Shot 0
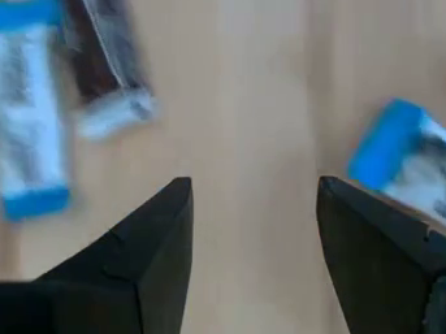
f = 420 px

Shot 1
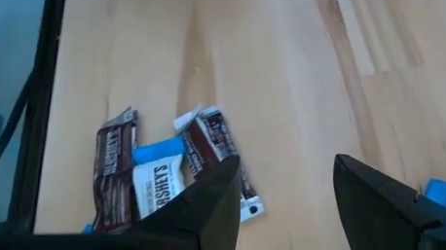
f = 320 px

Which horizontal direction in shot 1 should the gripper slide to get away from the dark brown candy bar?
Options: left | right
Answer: right
